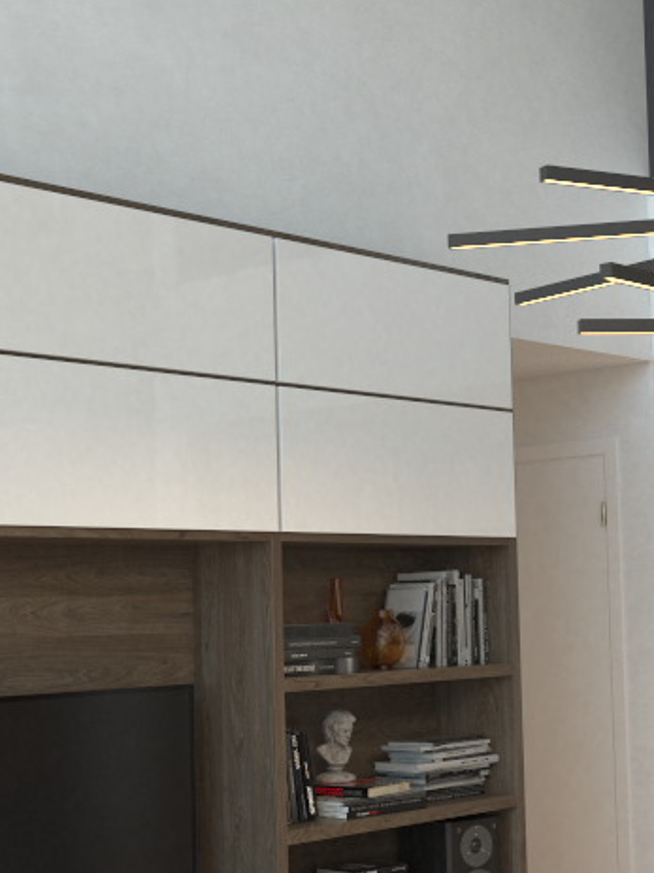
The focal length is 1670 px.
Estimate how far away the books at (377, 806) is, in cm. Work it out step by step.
Endpoints: (317, 809), (425, 800)
Actual size: about 30.6 cm
Size in pixels = sqrt((425 - 317)^2 + (809 - 800)^2) = 108 px
Depth = focal length * actual size / size in pixels = 1670 * 30.6 / 108 = 473.2 cm
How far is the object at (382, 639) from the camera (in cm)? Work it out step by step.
Endpoints: (382, 609), (382, 668)
Actual size: about 17.3 cm
Size in pixels = 668 - 609 = 59 px
Depth = focal length * actual size / size in pixels = 1670 * 17.3 / 59 = 489.7 cm
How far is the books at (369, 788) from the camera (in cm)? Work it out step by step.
Endpoints: (314, 786), (410, 790)
Actual size: about 27.4 cm
Size in pixels = sqrt((410 - 314)^2 + (790 - 786)^2) = 96 px
Depth = focal length * actual size / size in pixels = 1670 * 27.4 / 96 = 476.6 cm
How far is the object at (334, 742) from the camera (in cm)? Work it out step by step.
Endpoints: (336, 709), (336, 783)
Actual size: about 21.3 cm
Size in pixels = 783 - 709 = 74 px
Depth = focal length * actual size / size in pixels = 1670 * 21.3 / 74 = 480.7 cm
